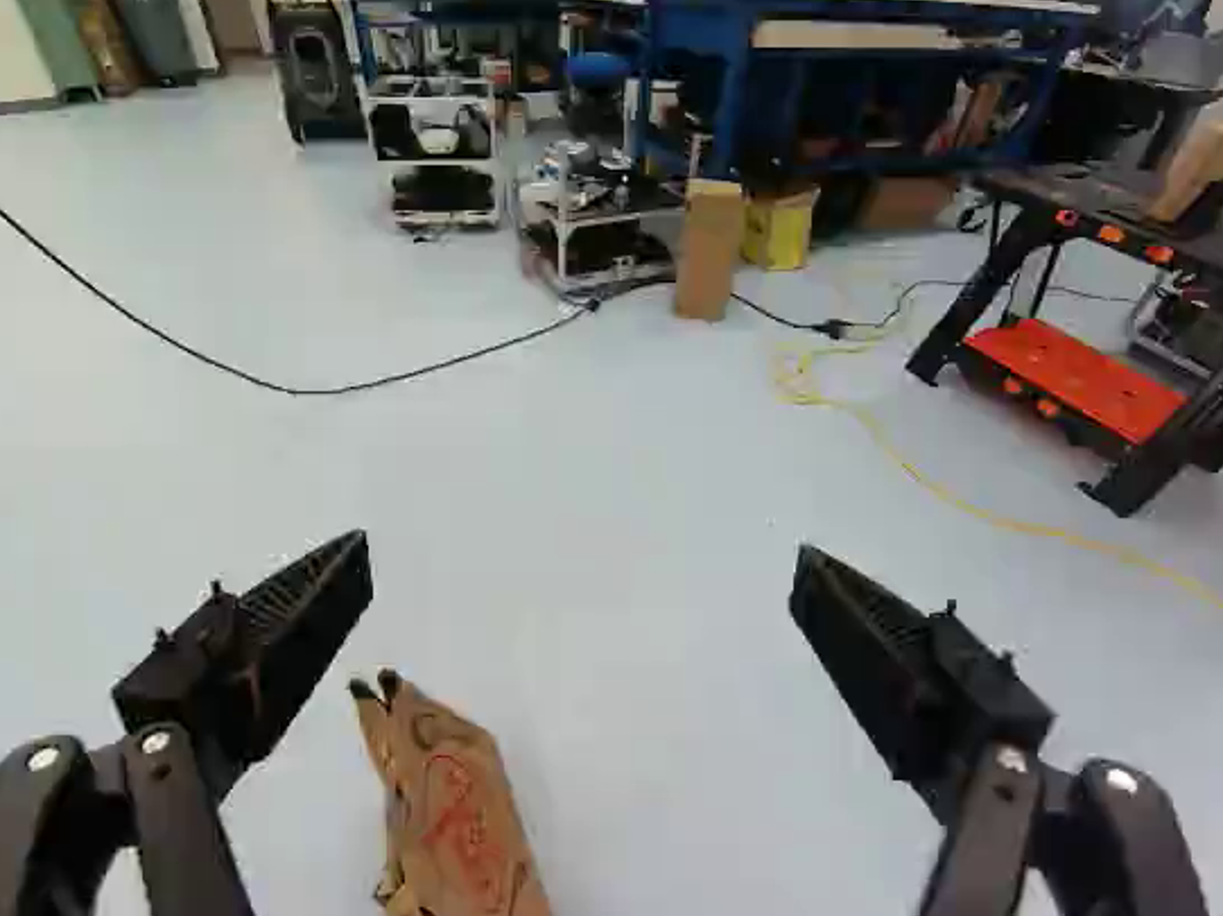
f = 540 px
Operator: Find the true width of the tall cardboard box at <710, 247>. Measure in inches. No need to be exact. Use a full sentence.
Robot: The width across the tall cardboard box at <710, 247> works out to 8 in.
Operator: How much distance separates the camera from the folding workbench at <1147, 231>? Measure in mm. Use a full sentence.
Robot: The camera is separated from the folding workbench at <1147, 231> by 885 mm.
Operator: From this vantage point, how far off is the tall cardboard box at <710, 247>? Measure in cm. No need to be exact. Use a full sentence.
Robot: Seen from the camera, the tall cardboard box at <710, 247> lies at a depth of 180 cm.
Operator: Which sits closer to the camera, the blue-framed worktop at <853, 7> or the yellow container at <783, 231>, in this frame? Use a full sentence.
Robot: Looking at the blue-framed worktop at <853, 7> and the yellow container at <783, 231>, the camera sits closer to the blue-framed worktop.
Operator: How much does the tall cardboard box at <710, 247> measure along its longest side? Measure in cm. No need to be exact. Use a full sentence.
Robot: In real life, the tall cardboard box at <710, 247> is about 45 cm long.
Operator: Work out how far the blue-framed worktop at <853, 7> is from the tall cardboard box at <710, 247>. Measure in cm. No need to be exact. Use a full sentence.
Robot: From the blue-framed worktop at <853, 7> to the tall cardboard box at <710, 247> it is 72 cm.
